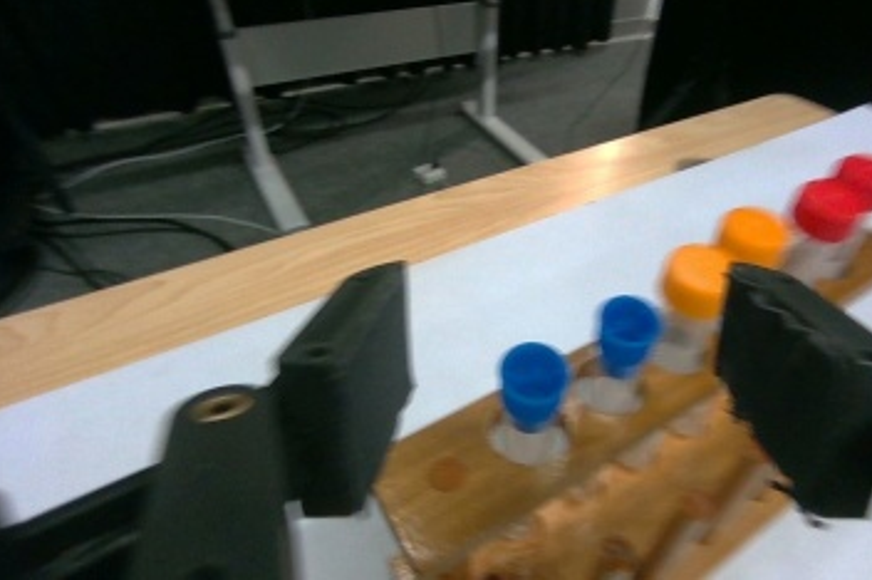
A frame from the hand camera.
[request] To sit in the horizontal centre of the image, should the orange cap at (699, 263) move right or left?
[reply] left
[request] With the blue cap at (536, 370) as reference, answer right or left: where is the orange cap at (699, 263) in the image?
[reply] right
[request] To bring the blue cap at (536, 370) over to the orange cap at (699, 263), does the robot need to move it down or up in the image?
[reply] up
